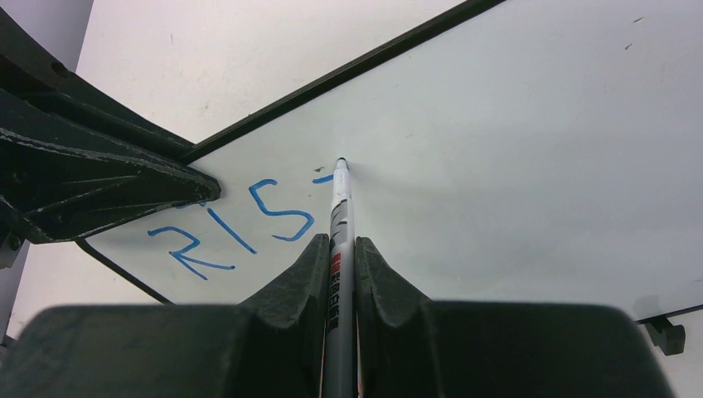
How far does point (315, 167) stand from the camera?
0.595 ft

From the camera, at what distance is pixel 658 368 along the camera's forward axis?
0.03 metres

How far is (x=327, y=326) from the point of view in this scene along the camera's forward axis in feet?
0.32

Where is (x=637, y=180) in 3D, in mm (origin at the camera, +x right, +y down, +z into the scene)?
(160, -10, 196)

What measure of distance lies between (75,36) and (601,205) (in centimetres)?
80.2

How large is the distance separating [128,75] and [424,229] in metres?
0.55

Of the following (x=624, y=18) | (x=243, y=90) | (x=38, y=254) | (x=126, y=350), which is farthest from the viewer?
(x=38, y=254)

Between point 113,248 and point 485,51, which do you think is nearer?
point 485,51

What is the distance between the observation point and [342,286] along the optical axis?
108 mm

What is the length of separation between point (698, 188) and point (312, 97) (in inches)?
8.75

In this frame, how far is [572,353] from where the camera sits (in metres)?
0.03

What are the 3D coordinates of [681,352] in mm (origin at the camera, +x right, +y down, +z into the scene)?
(267, 123, 285)

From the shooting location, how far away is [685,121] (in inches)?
6.84

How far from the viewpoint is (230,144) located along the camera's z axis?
0.17m

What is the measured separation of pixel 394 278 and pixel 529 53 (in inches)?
4.66

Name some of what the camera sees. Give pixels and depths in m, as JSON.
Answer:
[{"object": "whiteboard", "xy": [497, 149], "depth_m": 0.180}, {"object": "marker", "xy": [341, 199], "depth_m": 0.151}]

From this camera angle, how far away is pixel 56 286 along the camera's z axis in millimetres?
551

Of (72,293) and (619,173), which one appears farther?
(72,293)
